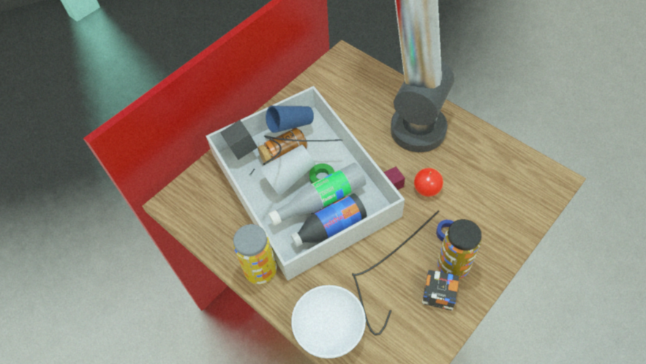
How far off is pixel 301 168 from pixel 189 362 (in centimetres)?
101.2

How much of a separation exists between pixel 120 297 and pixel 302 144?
114.0 cm

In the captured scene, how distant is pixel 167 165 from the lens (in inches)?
54.33

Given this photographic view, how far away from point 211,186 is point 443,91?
0.593 meters

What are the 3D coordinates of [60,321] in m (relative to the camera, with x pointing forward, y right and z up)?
(1.988, -0.966, -0.514)

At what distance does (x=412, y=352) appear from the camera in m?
1.069

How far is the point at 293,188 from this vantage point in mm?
1293

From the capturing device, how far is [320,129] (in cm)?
138.9

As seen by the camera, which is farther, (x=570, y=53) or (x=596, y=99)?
(x=570, y=53)

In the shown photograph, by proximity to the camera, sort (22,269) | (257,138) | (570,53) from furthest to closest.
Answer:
(570,53) → (22,269) → (257,138)

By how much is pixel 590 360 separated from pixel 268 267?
1.304 metres

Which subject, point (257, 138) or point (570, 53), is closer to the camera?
point (257, 138)

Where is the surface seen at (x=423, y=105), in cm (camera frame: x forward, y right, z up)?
(120.1, 22.5, 17.1)

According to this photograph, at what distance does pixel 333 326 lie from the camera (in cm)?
110.2

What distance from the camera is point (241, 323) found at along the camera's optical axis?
1951mm

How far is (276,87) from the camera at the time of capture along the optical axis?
1.560m

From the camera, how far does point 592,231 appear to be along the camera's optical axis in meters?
2.082
